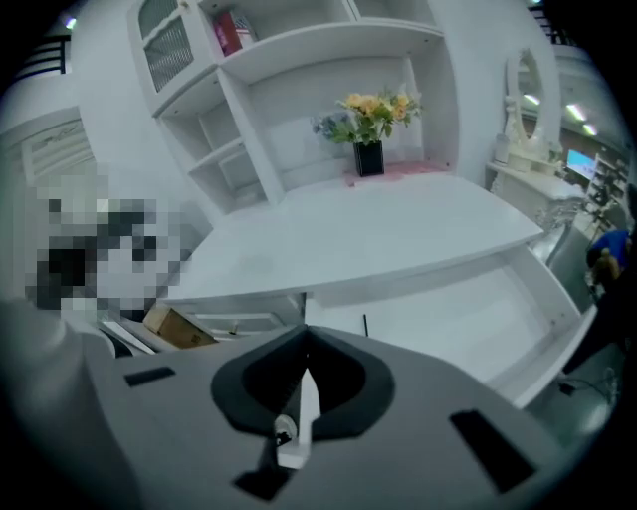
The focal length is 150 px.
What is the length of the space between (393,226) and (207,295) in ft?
1.304

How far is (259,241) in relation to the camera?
0.371 metres

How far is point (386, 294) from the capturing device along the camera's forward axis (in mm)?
312

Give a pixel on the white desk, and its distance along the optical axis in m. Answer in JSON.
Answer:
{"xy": [368, 234], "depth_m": 0.276}

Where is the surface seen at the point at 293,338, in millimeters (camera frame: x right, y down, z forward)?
(-12, 55, 91)

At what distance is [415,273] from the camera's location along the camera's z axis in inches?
7.94

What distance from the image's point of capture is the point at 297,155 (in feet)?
2.010

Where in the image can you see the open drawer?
[453,313]

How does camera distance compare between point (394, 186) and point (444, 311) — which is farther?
point (394, 186)

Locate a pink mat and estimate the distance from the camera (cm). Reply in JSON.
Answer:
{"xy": [398, 170], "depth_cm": 49.8}

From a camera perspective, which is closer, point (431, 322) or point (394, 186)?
point (431, 322)

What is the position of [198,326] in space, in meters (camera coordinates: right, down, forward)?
(-0.371, 0.235, 0.398)

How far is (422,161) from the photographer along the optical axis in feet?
1.778

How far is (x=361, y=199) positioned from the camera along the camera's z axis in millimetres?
400

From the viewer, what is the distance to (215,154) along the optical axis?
0.388 metres

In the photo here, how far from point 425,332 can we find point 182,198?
48.78 inches

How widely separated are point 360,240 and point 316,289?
0.123 meters

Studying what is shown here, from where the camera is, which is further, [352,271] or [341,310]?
[341,310]

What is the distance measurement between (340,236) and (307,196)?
31.3 cm

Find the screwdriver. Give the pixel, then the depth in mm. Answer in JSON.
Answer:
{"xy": [365, 326], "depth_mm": 273}

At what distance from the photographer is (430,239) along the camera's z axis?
0.223 meters
